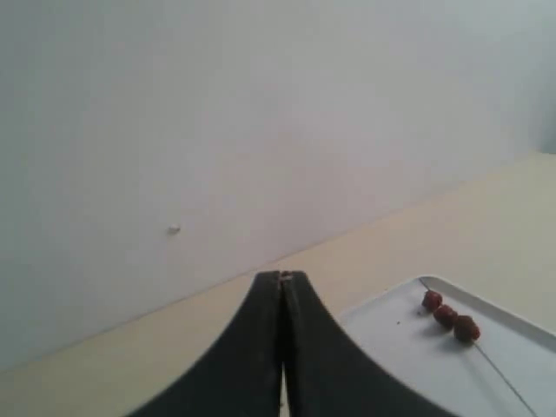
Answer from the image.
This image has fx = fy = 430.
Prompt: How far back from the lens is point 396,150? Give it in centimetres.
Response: 82 centimeters

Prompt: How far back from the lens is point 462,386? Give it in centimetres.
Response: 45 centimeters

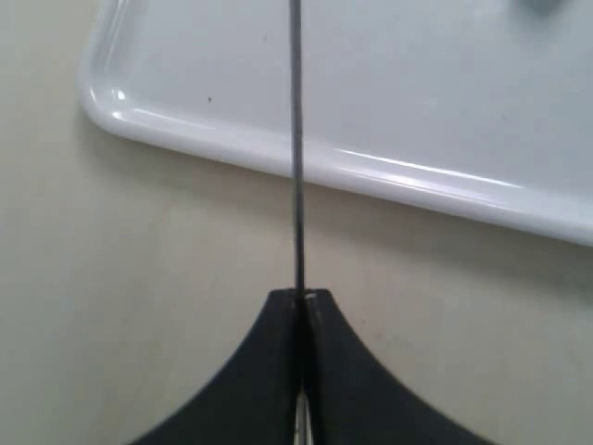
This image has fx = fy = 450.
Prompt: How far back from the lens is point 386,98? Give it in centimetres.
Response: 19 centimeters

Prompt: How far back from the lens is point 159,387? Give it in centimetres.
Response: 18 centimeters

